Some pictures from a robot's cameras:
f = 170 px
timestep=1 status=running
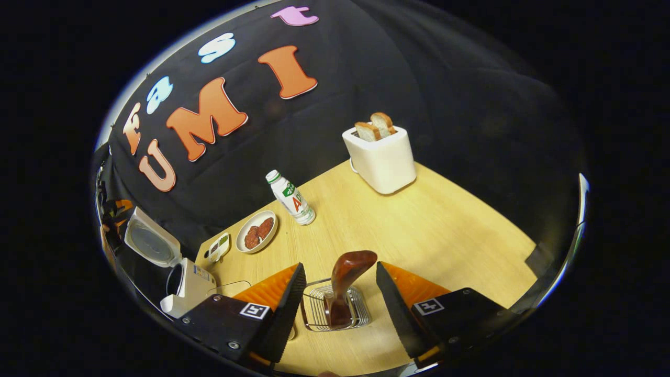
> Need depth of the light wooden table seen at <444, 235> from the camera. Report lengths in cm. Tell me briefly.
It's roughly 25.4 cm from the lens.
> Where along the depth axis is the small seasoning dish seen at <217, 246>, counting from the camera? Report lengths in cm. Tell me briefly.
Looks like 59.3 cm.
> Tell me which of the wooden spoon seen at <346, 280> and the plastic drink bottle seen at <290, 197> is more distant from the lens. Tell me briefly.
My answer is the plastic drink bottle.
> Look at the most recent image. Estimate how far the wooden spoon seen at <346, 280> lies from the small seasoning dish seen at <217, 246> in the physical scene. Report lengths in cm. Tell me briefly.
That's roughly 75.5 cm.
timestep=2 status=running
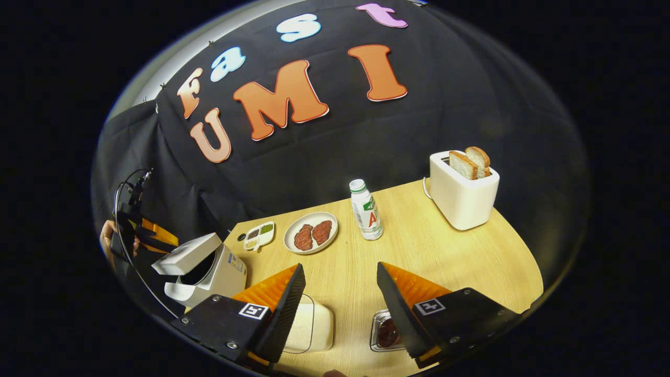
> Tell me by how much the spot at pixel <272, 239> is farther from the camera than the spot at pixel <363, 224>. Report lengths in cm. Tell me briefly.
It's 20.2 cm deeper.
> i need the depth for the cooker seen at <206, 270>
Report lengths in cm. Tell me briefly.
The camera is 30.7 cm from the cooker seen at <206, 270>.
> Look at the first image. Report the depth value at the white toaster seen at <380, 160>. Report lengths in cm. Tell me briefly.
Depth: 34.2 cm.
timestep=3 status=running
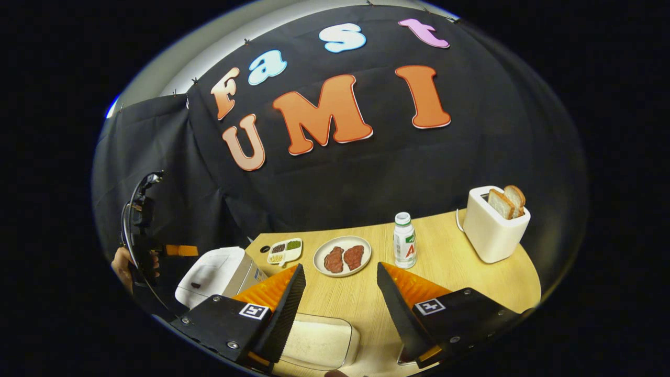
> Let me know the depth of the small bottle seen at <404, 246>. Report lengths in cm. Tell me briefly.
About 36.3 cm from the camera.
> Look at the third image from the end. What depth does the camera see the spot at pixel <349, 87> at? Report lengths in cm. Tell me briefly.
I'd estimate 58.5 cm.
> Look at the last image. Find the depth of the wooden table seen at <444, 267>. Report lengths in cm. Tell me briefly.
About 34.5 cm.
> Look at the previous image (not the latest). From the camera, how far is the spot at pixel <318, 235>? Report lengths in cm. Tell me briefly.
It's roughly 53.4 cm from the lens.
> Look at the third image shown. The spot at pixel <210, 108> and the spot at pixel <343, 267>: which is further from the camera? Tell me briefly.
The spot at pixel <210, 108> is further away.
